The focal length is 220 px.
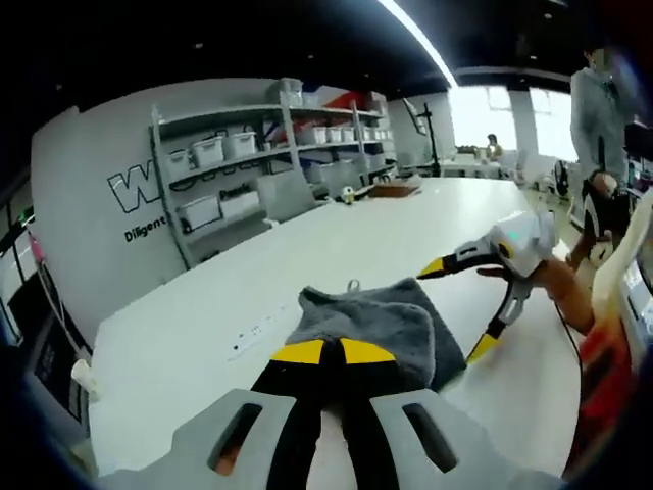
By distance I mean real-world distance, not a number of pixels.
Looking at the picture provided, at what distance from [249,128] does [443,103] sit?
4.77m

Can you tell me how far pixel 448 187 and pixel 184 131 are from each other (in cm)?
261.0

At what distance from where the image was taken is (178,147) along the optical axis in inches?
71.23

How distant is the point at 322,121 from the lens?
3395 mm

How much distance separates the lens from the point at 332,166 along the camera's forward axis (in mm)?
3082

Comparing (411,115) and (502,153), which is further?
(502,153)

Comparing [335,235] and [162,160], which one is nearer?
[335,235]

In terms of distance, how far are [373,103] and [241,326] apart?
514.3 cm

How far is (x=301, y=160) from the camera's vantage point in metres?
3.33

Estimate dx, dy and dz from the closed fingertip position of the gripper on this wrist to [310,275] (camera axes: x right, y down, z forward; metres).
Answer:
(-0.052, 0.032, 0.453)

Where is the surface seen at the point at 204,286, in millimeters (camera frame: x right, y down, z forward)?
(-420, 139, 622)

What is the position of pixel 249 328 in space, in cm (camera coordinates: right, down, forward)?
(-17.1, 17.6, 40.9)

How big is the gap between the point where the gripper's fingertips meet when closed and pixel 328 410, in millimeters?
195

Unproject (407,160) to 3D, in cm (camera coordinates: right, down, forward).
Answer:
(199.2, -217.1, 507.3)

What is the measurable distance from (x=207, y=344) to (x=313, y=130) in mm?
2954

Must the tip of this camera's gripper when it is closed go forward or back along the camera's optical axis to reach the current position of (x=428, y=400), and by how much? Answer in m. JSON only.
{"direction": "back", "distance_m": 0.072}

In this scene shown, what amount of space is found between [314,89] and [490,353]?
4.37 m

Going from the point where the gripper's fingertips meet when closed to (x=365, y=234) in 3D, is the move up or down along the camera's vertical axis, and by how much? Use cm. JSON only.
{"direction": "up", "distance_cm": 8.7}

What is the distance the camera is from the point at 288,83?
2206 millimetres

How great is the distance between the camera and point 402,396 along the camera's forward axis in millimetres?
57

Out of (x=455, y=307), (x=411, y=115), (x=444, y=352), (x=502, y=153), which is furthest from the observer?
(x=502, y=153)

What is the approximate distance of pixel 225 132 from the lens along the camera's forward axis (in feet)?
7.37

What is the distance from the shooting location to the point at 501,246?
189mm

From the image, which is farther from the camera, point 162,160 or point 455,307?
point 162,160

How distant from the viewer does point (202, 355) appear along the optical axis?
0.34m

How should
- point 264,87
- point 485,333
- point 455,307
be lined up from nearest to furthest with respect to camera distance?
point 485,333 < point 455,307 < point 264,87

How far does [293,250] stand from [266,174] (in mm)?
2457
